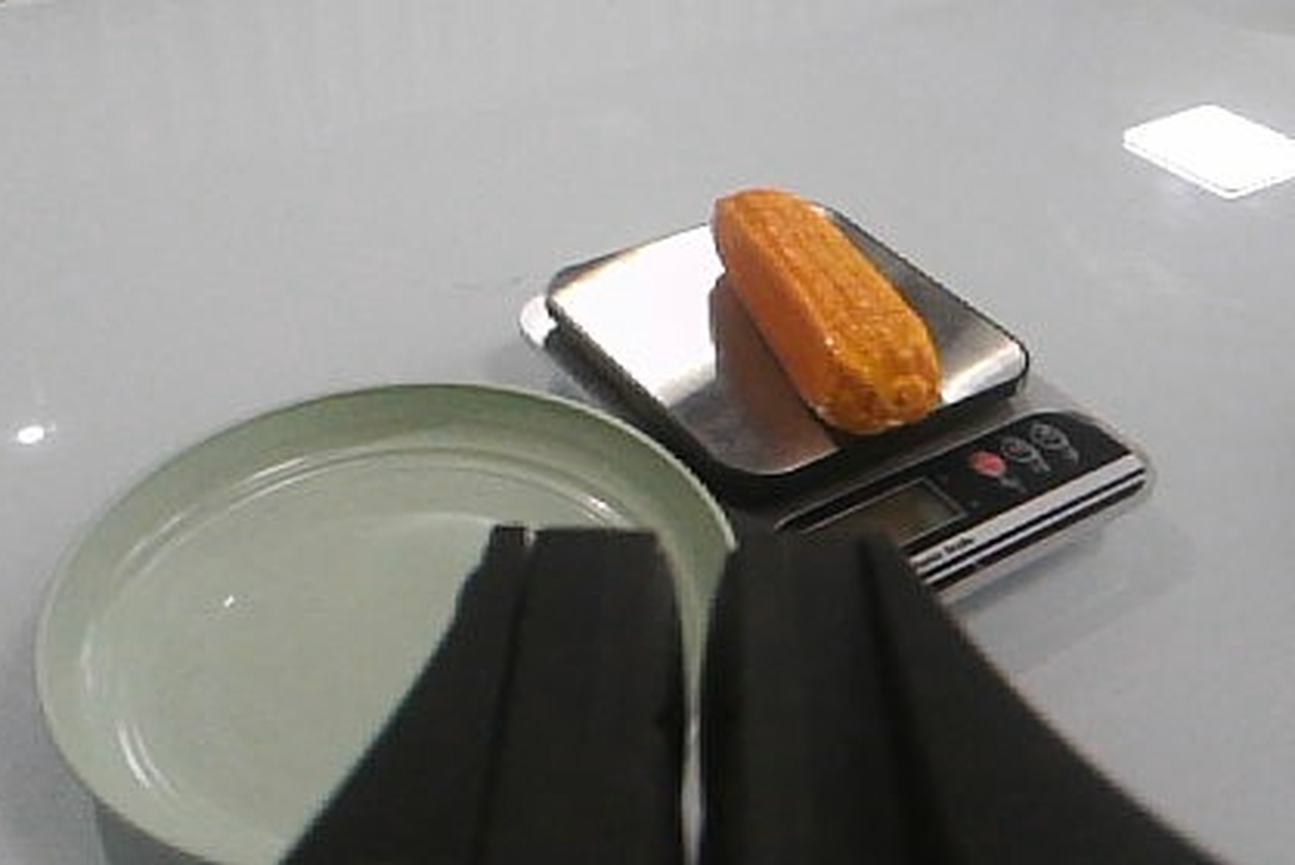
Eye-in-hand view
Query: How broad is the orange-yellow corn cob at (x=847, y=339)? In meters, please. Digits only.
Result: 0.045
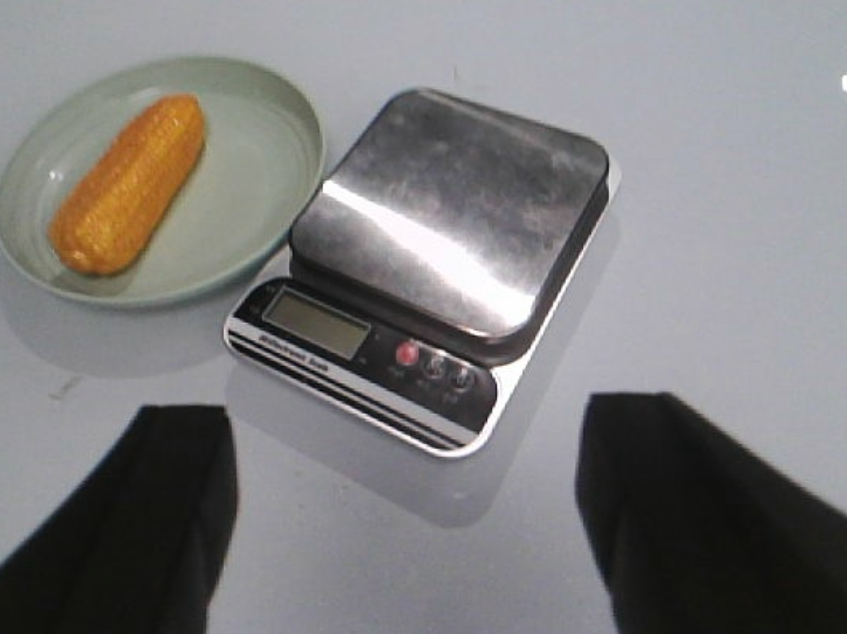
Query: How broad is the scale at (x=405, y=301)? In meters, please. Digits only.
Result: 0.140
